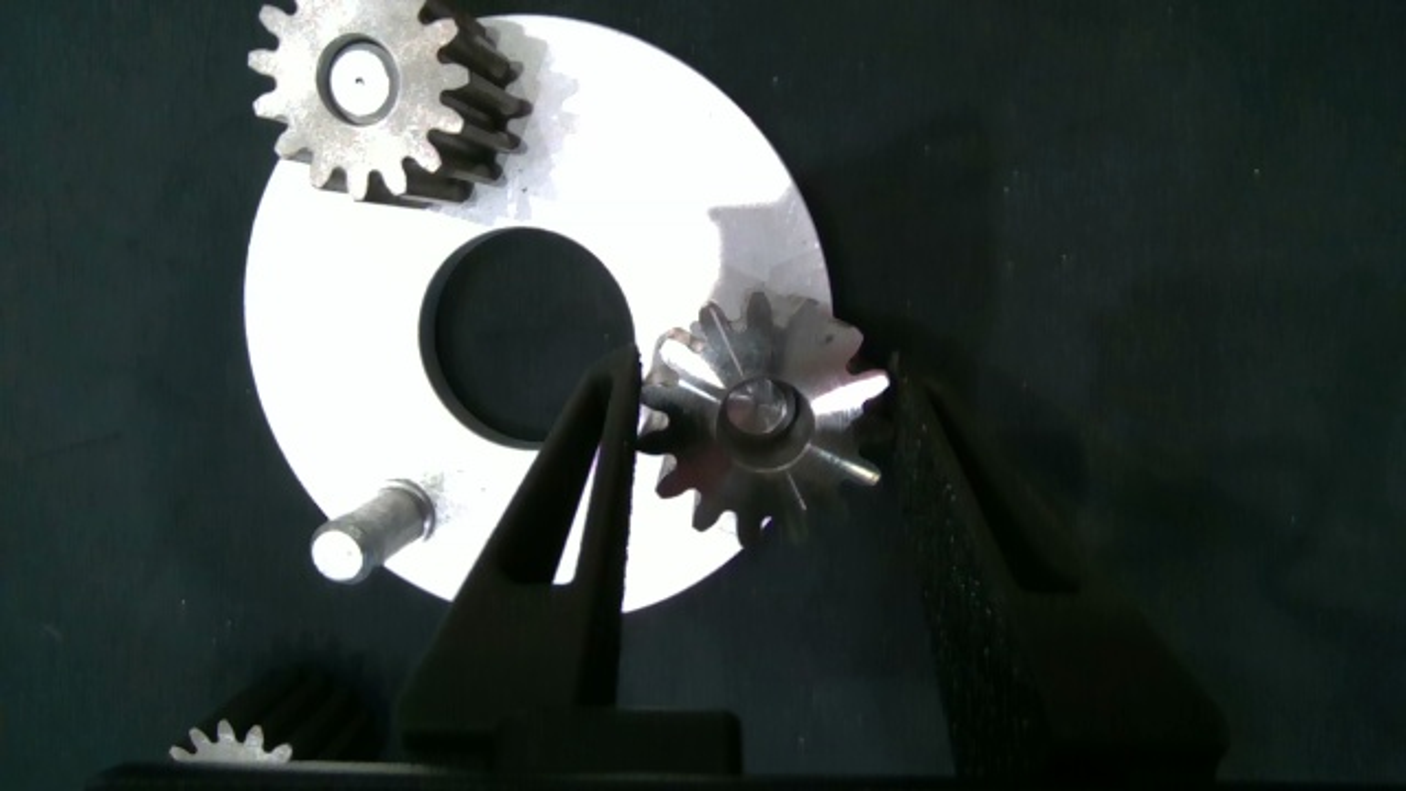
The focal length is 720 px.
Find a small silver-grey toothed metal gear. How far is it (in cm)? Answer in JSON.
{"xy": [392, 73], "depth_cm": 12.3}
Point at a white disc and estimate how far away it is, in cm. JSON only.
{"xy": [646, 174], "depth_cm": 14.6}
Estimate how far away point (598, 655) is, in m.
0.074
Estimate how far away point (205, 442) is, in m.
0.179
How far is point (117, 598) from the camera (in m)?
0.192
